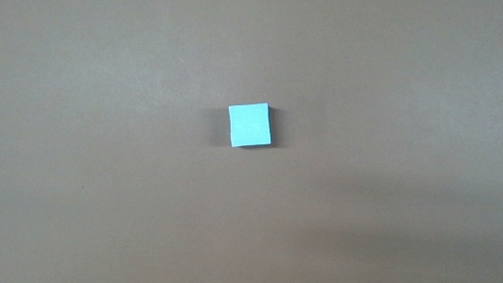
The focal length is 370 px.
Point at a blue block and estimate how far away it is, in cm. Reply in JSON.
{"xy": [250, 120], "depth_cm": 54.1}
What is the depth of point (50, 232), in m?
0.638
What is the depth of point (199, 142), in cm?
60.9
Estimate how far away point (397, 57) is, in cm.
58.3
